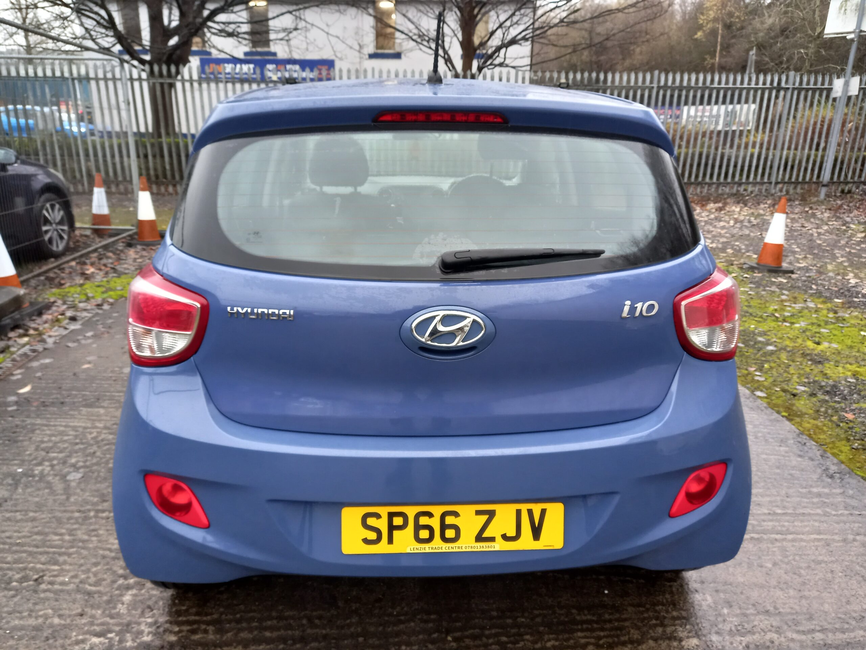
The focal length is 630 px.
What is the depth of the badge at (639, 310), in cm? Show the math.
Edge pixels: (622, 309), (658, 309)
Real size ~ 7.8 cm
Size in pixels = 658 - 622 = 36 px
Distance = focal length * real size / size in pixels = 630 * 7.8 / 36 = 136.5 cm
